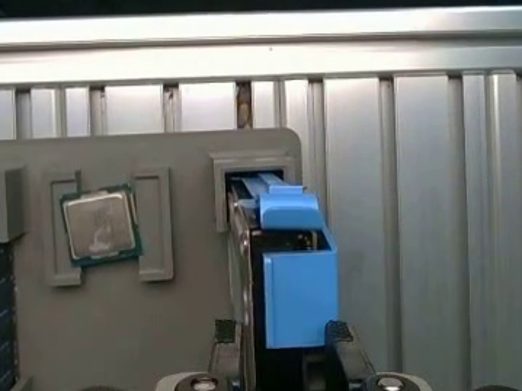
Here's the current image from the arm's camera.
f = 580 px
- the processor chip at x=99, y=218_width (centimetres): 3
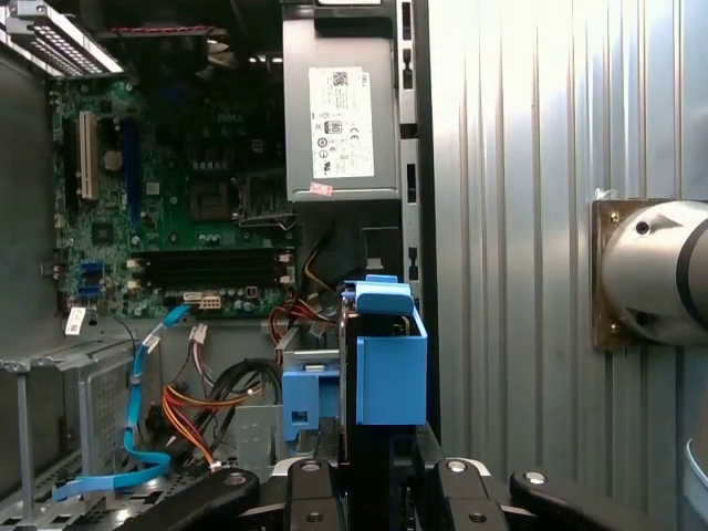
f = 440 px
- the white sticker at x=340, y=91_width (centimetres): 4
